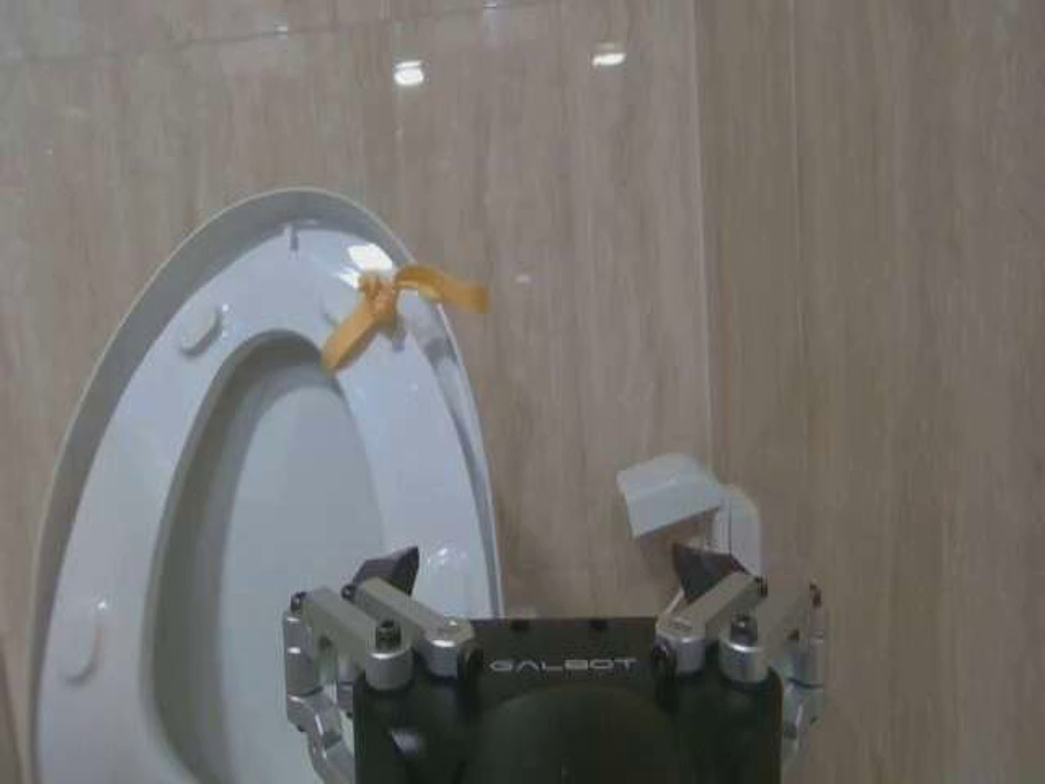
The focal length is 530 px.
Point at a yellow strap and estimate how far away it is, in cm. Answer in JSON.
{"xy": [376, 314], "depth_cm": 41.5}
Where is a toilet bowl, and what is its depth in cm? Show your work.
Pixel: (231, 477)
Edge pixels: (53, 486), (489, 486)
Size in the image = 489 - 53 = 436 px
Real size ≈ 34.1 cm
Depth = focal length · real size / size in the image = 530 · 34.1 / 436 = 41.5 cm
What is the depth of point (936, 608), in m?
0.354
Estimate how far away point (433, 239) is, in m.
0.715
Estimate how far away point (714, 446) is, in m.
0.726
